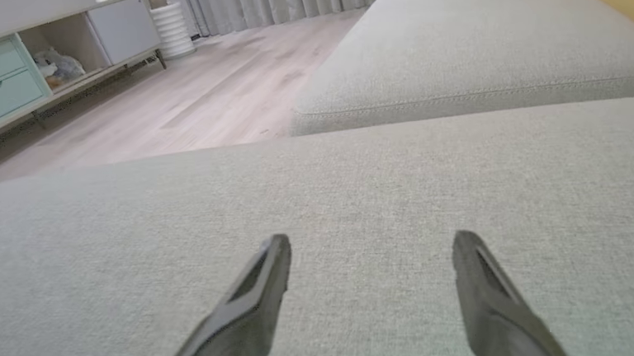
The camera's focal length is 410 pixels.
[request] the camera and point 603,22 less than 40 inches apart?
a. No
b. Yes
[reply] b
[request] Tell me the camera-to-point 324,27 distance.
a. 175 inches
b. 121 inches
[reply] b
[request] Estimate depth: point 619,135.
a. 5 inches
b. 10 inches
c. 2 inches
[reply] b
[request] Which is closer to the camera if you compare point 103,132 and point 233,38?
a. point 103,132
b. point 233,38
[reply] a
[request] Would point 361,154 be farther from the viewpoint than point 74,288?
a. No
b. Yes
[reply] b
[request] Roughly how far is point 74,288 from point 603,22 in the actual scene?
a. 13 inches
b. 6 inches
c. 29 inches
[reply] c
